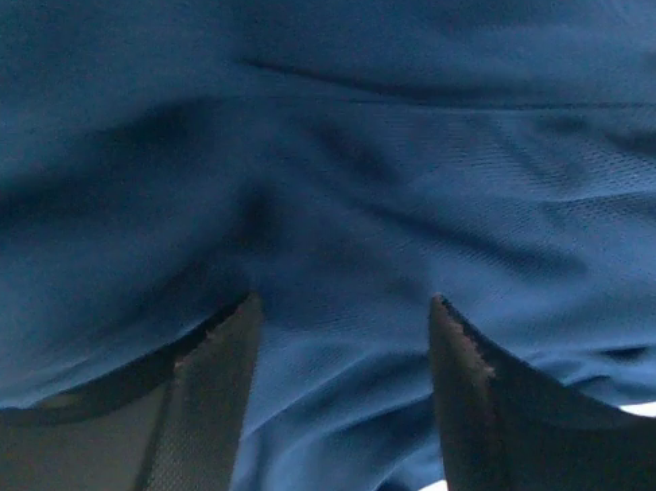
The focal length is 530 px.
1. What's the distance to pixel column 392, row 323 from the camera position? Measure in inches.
6.1in
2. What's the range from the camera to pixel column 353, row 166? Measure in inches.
5.4in
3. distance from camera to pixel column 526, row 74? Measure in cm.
12.6cm
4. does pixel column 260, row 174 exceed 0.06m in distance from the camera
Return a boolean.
True
